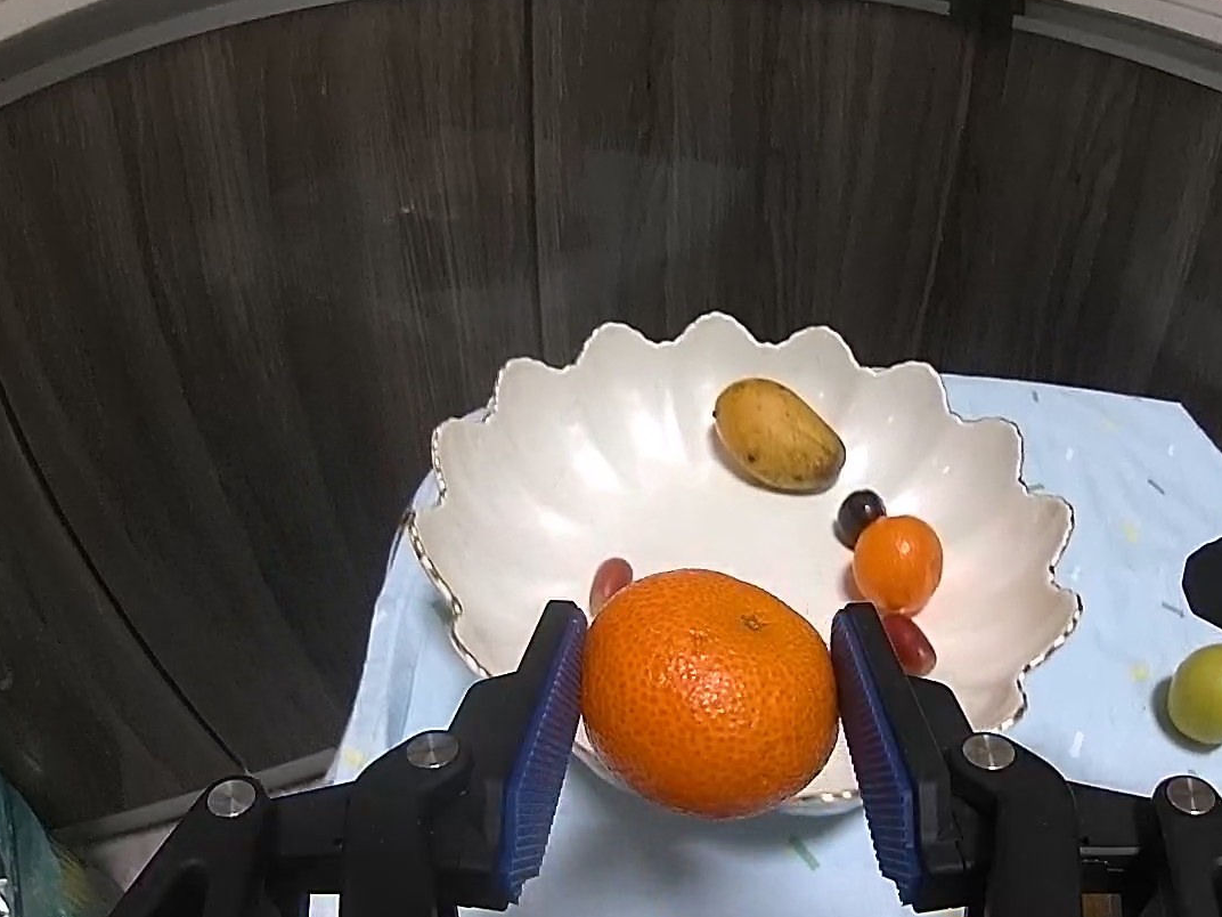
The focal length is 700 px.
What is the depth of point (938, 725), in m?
0.080
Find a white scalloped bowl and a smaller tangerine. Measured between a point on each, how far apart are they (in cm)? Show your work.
White scalloped bowl: pixel (593, 461), depth ≈ 36.5 cm
Smaller tangerine: pixel (897, 564), depth ≈ 29.3 cm
Gap across the image ≈ 14.9 cm
Depth gap = 36.5 - 29.3 = 7.2 cm
Straight-line distance = √(gap across the image² + depth gap²) = √(14.9² + 7.2²) = 16.5 cm
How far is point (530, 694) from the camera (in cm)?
8.7
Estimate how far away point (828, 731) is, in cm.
10.3
